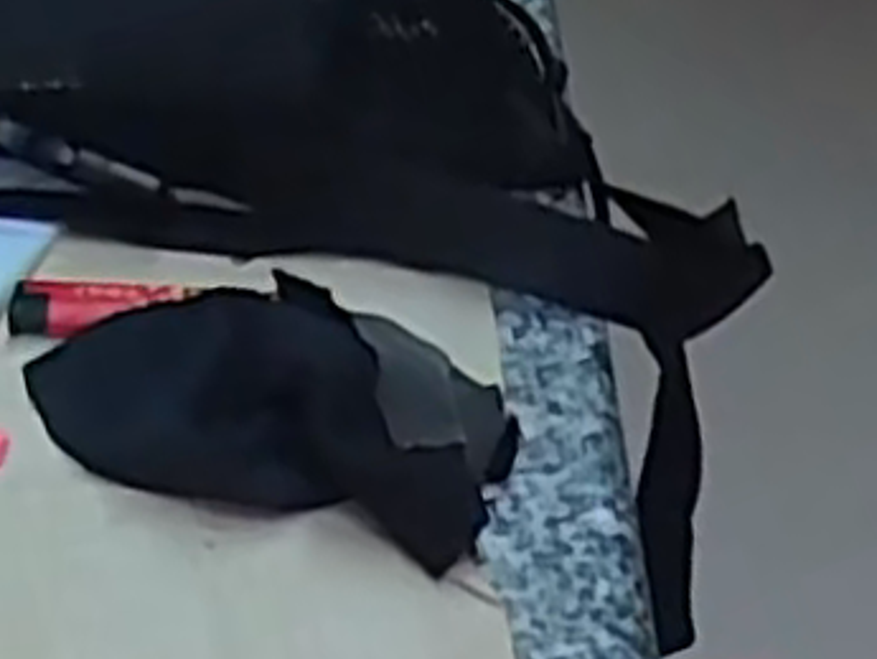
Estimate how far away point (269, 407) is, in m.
0.423
